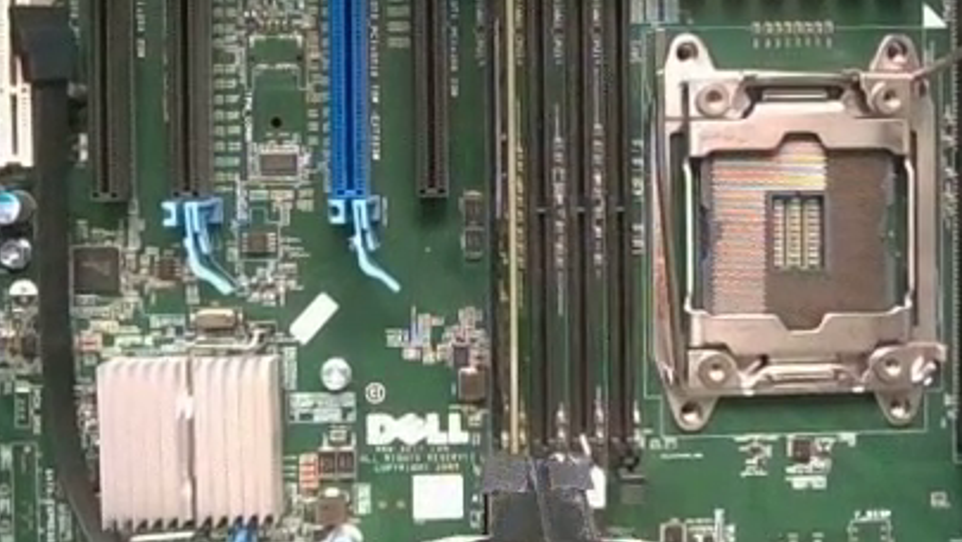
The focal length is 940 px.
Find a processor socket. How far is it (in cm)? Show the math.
Pixel: (801, 219)
Edges: (790, 71), (801, 394)
Size in pixels = √((801 − 790)² + (394 − 71)²) = 323 px
True size ≈ 8.4 cm
Depth = focal length × true size / size in pixels = 940 × 8.4 / 323 = 24.4 cm
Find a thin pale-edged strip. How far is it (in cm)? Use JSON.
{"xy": [514, 172], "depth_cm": 23.9}
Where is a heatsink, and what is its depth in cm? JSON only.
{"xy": [186, 440], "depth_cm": 23.5}
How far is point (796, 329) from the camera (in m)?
0.243
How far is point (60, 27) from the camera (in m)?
0.224
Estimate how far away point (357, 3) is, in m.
0.234
